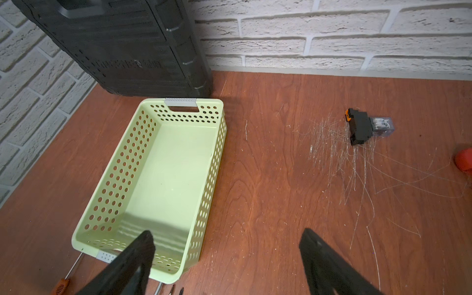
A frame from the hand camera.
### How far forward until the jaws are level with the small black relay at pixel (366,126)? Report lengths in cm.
I'd say 23.3 centimetres.

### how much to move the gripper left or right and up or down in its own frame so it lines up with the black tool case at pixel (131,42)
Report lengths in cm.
Aligning the claw with the black tool case at pixel (131,42) in the gripper frame takes 19.3 centimetres left and 10.9 centimetres up.

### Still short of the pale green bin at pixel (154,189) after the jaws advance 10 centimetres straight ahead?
yes

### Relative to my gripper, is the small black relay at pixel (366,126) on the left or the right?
I'm going with right.

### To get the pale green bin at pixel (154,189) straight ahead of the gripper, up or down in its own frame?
In the gripper's frame, the vertical direction toward the pale green bin at pixel (154,189) is down.

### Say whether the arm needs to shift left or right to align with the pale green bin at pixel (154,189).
I'd say left.

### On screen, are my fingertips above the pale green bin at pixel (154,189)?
No.

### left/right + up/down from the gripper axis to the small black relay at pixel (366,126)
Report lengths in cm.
It's 27.1 centimetres right and 2.8 centimetres down in the gripper's frame.

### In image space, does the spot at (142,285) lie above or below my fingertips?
The spot at (142,285) appears below the fingertips in the frame.

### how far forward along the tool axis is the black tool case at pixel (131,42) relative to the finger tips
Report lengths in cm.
Something like 33.7 centimetres.

